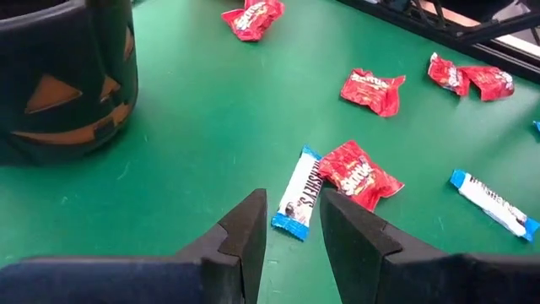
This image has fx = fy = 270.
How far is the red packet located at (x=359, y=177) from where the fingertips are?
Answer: Around 6.8 inches to the red packet located at (x=359, y=177).
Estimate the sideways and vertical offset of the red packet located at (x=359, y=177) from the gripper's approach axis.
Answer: The sideways and vertical offset from the gripper's axis to the red packet located at (x=359, y=177) is 2.9 inches right and 2.2 inches down.
